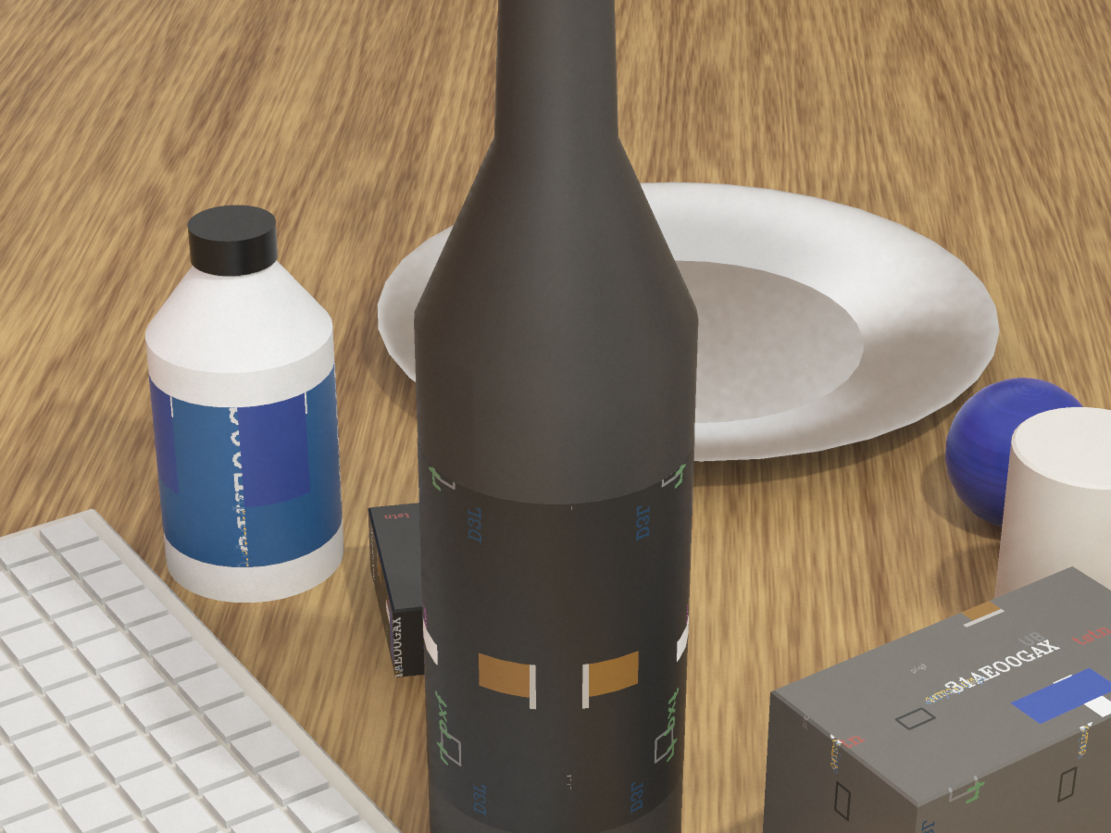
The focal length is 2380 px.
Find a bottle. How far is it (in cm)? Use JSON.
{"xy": [244, 418], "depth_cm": 81.4}
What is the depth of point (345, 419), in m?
0.967
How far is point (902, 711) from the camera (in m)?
0.662
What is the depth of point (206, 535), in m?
0.839
